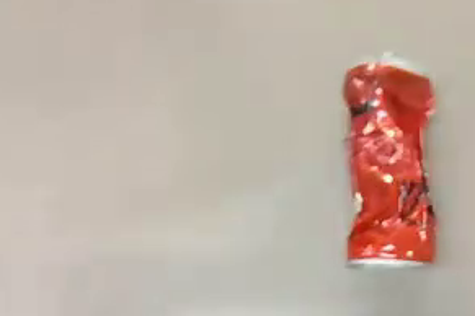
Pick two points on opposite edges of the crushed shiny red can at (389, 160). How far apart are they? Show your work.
Actual size ≈ 11.5 cm
Edge pixels: (388, 62), (391, 261)
Apparent size = sqrt((391 - 388)^2 + (261 - 62)^2) = 199 px
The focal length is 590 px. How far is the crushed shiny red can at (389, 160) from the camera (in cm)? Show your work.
Distance from the camera = focal length * actual size / apparent size = 590 * 11.5 / 199 = 34.1 cm
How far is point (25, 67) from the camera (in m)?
0.425
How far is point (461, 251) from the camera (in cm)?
36.0
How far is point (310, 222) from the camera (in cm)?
37.5
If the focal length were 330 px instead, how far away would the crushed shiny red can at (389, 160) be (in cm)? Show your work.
Distance from the camera = focal length * actual size / apparent size = 330 * 11.5 / 199 = 19.1 cm
